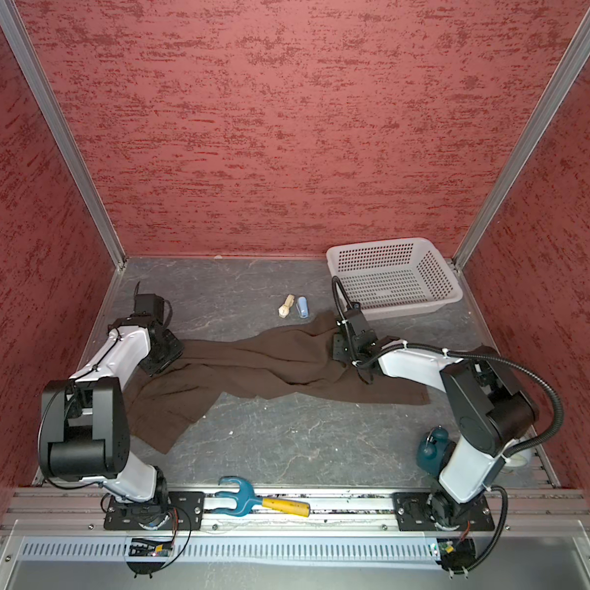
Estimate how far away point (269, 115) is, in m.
0.88
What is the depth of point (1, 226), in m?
0.73
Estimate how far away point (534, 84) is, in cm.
84.4
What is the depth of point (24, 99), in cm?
80.5
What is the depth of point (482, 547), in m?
0.72
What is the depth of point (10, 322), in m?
0.76
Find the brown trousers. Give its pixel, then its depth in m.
(296, 358), 0.964 m
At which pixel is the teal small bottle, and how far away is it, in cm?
(430, 453), 76.1 cm
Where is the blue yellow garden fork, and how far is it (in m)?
(245, 493), 0.770 m
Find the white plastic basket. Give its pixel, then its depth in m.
(389, 279), 1.179 m
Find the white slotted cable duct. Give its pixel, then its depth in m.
(308, 550), 0.715 m
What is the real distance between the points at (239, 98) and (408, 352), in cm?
68.9
